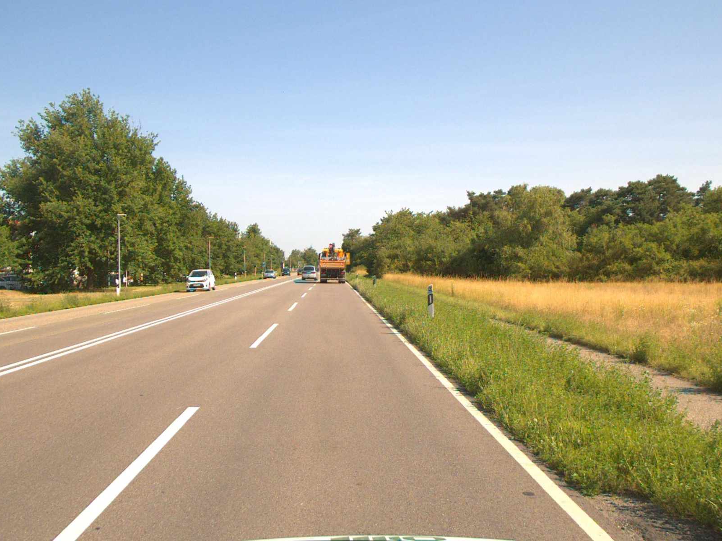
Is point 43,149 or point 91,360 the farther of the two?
point 43,149

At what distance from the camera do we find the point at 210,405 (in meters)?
8.21

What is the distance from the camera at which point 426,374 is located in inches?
426

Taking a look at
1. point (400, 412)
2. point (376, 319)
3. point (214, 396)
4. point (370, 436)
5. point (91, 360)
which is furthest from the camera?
point (376, 319)

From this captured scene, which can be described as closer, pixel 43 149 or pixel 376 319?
pixel 376 319

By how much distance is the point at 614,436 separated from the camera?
5.97 metres

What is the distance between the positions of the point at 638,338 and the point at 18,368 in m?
10.4

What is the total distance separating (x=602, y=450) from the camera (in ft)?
19.2

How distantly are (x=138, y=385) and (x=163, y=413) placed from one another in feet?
6.44

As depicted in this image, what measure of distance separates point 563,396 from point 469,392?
6.10 feet

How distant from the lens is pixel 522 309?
24507 millimetres

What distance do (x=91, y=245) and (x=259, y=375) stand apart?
50.6 metres

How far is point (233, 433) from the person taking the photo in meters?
6.88

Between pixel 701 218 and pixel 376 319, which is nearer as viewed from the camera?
pixel 376 319

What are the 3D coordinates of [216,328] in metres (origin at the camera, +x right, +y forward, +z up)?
(-3.66, 18.46, -1.40)

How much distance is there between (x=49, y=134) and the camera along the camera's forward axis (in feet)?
198

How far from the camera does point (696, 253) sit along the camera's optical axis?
6785 centimetres

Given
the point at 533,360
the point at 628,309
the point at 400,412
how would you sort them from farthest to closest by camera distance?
1. the point at 628,309
2. the point at 533,360
3. the point at 400,412

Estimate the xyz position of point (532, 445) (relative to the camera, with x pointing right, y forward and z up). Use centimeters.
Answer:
(150, 641, -146)

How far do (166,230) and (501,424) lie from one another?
230ft

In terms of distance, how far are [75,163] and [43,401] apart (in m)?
54.0

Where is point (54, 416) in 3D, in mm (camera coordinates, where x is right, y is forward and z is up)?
(-3154, 7458, -1435)

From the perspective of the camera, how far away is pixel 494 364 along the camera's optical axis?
9.23 meters
